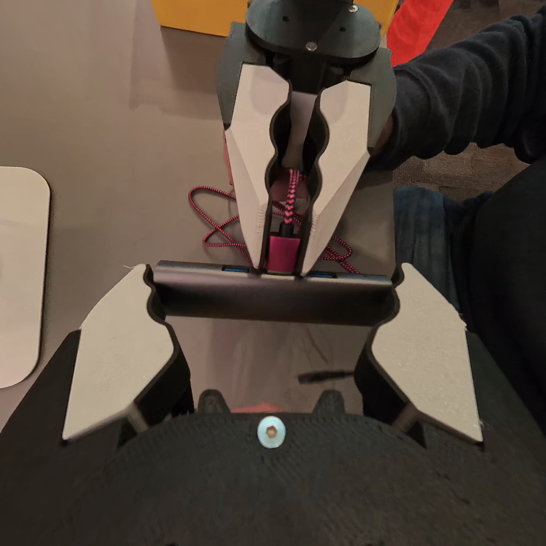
point [407, 83] range from camera (inches) = 9.1
deeper of point [174, 323] and point [268, 306] = point [174, 323]
dist point [423, 294] to point [38, 47] (inches) = 18.2
depth to point [13, 144] (inches) = 9.9
closer one (point [423, 294], point [500, 237]) = point [423, 294]
